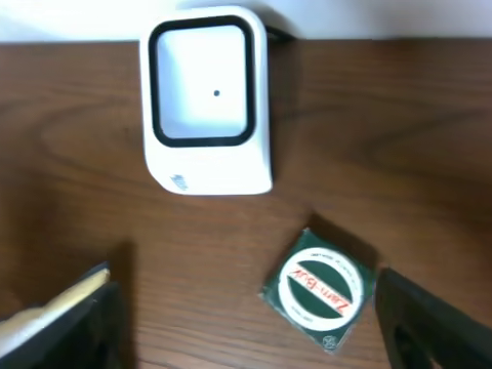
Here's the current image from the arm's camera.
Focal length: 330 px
* **the green box camera range (millimeters):** 230
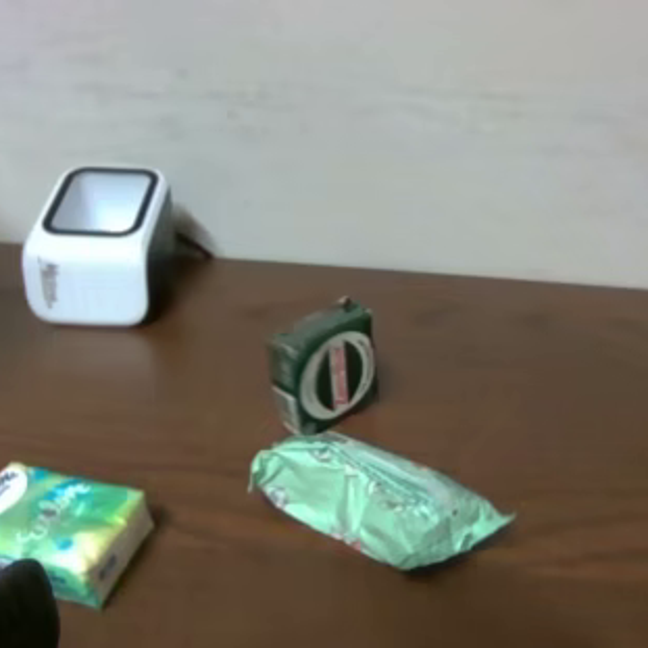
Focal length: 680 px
* **the green box seen at (321, 353) camera range (millimeters):** 372
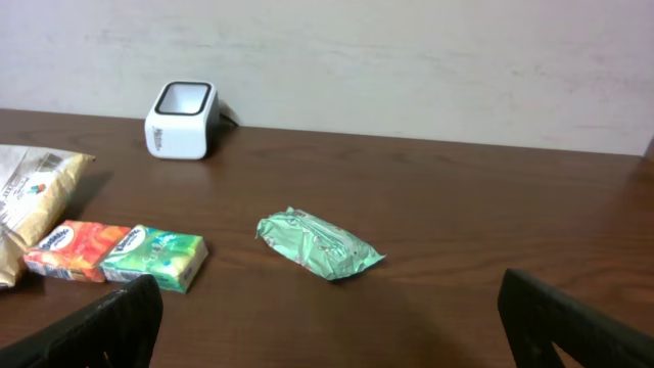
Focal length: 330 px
* **the green packet seen at (314, 243) camera range (millimeters):** 307
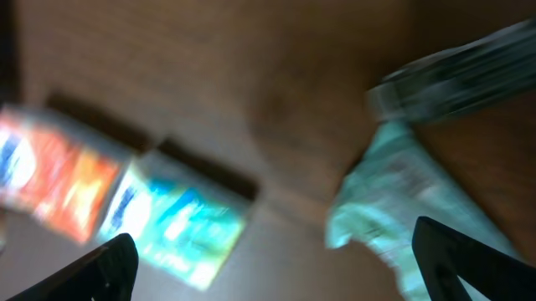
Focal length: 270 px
* **the green packet seen at (182, 226) camera range (millimeters):** 148
